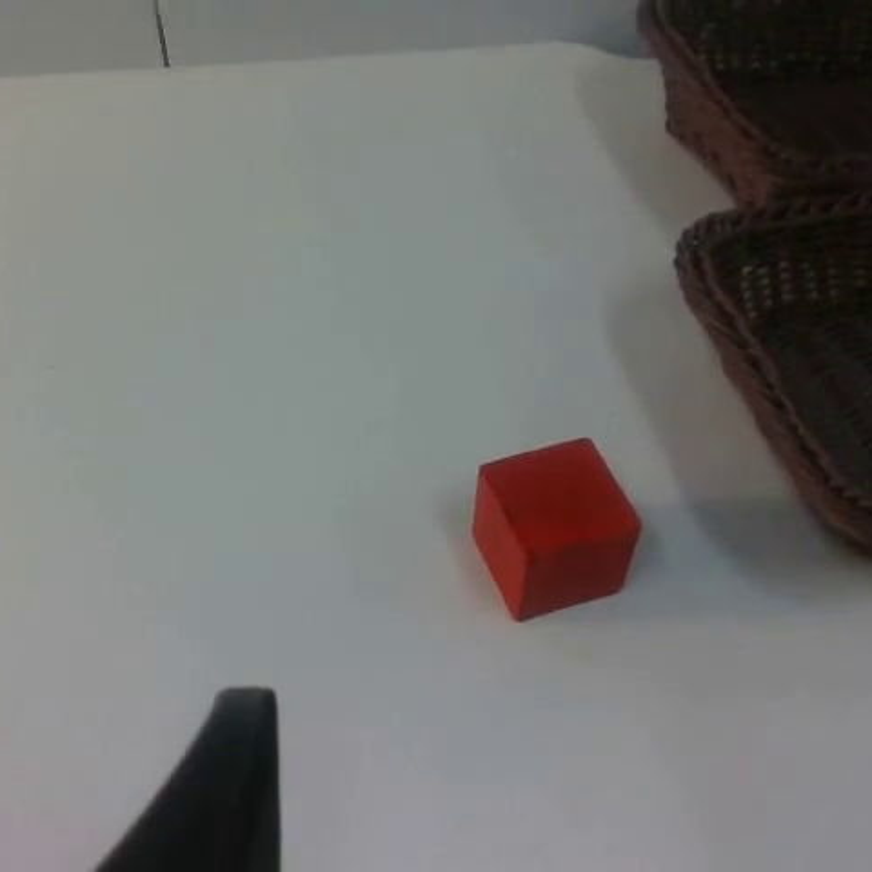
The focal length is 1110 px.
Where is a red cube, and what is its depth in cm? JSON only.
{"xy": [556, 527], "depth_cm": 43.4}
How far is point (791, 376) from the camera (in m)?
0.523
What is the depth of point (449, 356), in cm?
56.7
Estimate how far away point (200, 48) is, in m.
0.738
